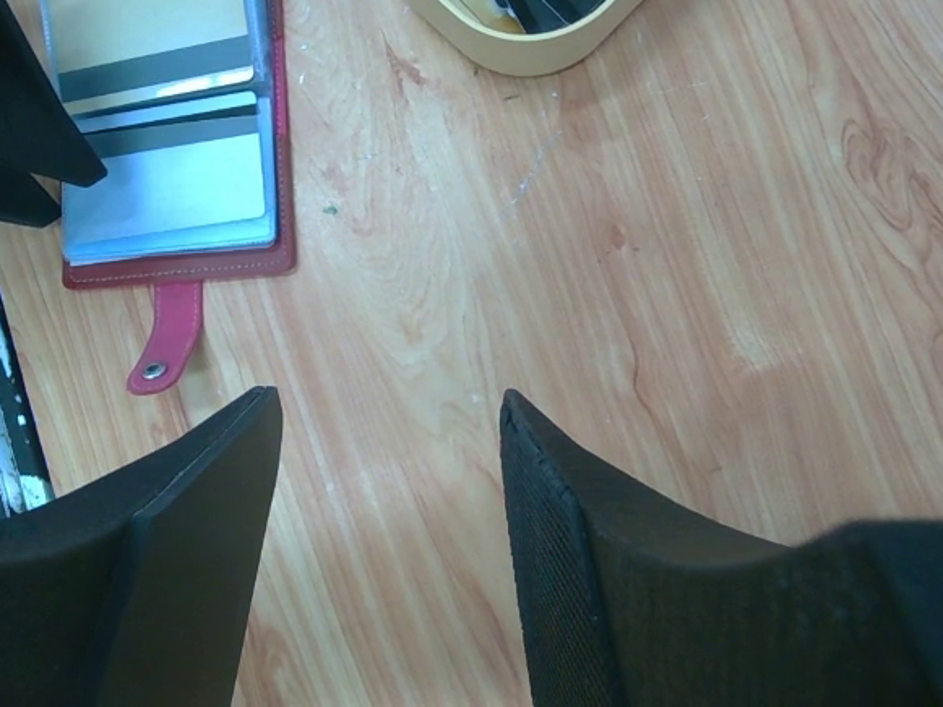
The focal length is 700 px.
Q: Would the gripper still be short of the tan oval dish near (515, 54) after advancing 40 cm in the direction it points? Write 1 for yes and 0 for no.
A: 0
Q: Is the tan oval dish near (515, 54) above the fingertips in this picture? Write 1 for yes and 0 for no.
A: 1
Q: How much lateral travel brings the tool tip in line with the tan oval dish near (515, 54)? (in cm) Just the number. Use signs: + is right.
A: 4.4
